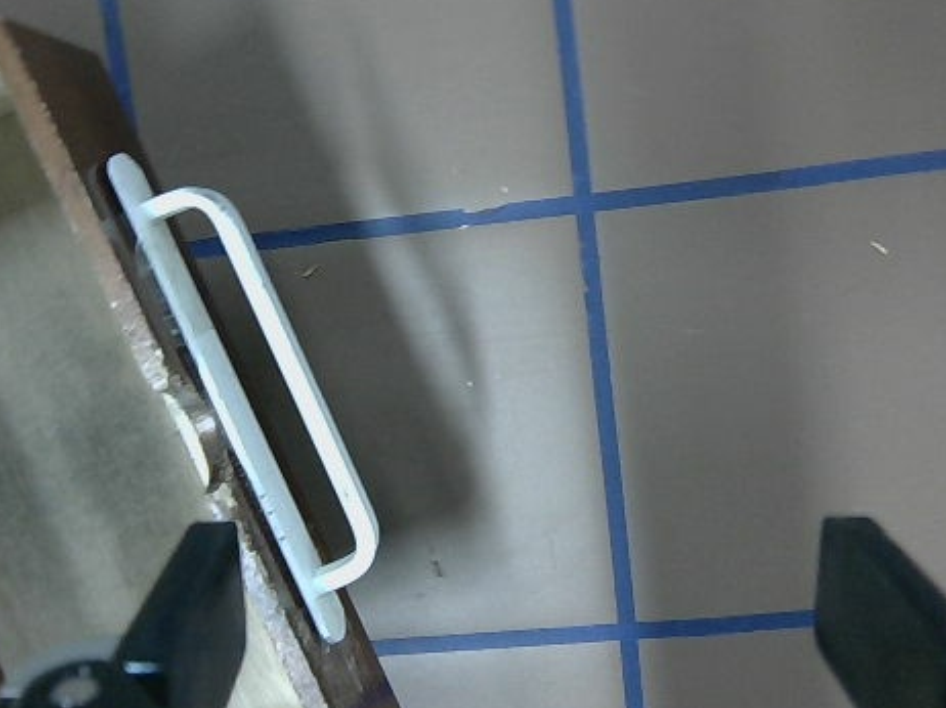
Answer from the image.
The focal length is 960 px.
[request] Would the gripper have to move left or right to meet the white handle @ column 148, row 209?
[A] right
[B] left
[reply] B
[request] How far is the white handle from the tool's pointing line, up or down, in the wrist camera image?
[A] up 34mm
[B] down 34mm
[reply] A
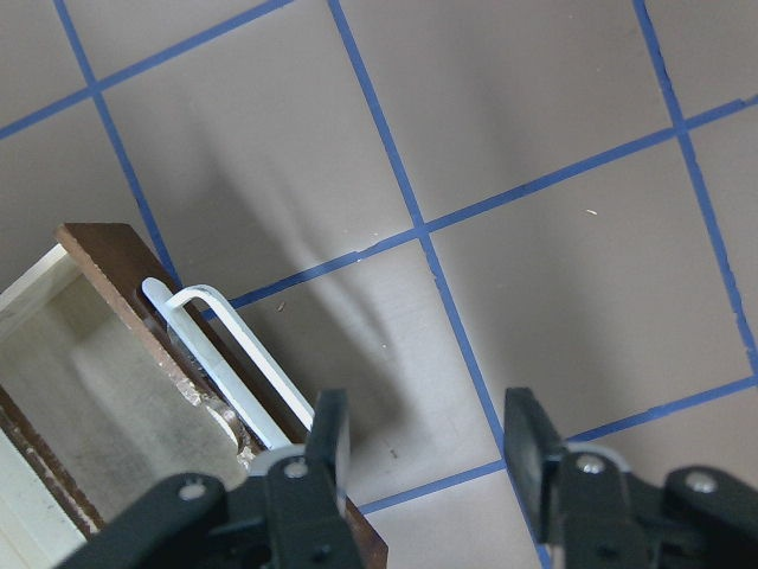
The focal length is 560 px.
[request] Would the gripper have to move left or right to meet the white handle?
[A] right
[B] left
[reply] B
